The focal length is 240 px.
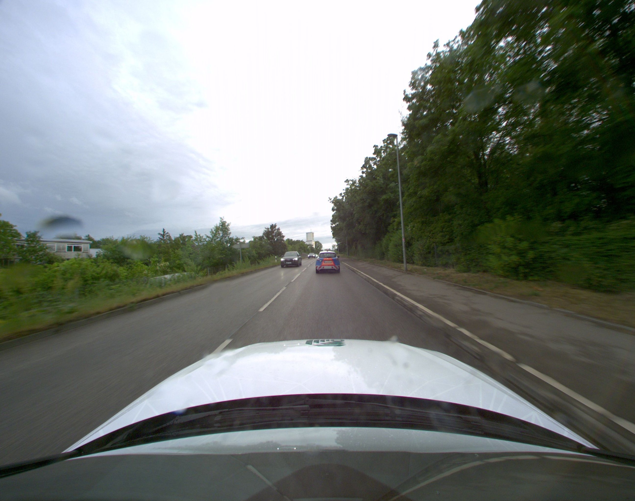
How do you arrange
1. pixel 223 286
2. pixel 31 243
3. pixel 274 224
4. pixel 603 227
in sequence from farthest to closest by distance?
pixel 31 243 > pixel 274 224 > pixel 223 286 > pixel 603 227

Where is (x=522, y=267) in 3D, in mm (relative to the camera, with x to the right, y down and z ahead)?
(6487, 569, 7678)

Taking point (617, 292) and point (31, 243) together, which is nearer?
point (617, 292)

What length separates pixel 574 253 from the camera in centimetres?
607

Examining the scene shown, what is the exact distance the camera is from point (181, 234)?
243 feet

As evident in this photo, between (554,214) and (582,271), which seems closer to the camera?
(582,271)

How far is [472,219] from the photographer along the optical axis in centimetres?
1045

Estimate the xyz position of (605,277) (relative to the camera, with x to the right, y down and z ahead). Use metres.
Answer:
(6.37, 0.63, 5.35)

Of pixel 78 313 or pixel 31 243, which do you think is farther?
pixel 31 243

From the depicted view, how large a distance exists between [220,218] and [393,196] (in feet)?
71.1

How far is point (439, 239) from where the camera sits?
13.6 metres

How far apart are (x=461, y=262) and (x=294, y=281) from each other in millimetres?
8068

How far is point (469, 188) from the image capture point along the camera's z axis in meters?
10.7

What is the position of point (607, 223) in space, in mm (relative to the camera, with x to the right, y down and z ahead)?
(7003, -616, 5828)

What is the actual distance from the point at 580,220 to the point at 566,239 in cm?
142

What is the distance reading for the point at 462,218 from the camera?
36.2 ft

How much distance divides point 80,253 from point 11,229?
11.6 m

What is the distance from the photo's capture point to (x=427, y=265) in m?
14.9

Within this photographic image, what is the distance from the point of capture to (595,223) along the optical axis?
23.4 ft

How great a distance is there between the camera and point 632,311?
13.3 feet

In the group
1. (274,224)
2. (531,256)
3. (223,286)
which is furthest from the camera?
(274,224)

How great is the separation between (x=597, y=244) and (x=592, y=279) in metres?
0.83

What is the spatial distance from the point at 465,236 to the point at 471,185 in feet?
11.4
